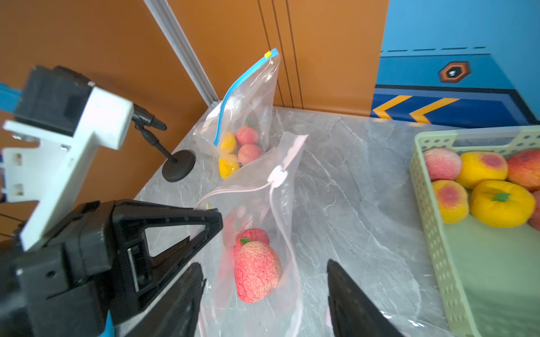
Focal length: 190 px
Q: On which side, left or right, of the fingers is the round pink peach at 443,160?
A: Right
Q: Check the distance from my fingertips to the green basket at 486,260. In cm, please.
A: 40.0 centimeters
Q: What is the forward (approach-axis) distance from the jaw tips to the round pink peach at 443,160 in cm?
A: 23.7 centimeters
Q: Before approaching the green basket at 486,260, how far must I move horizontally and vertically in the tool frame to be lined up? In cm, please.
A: Right 33.8 centimeters; down 16.3 centimeters
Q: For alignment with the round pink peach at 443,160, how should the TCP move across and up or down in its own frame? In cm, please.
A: Right 30.9 centimeters; down 5.3 centimeters
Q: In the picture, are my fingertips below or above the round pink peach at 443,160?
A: Below
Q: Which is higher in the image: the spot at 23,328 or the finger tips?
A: The finger tips
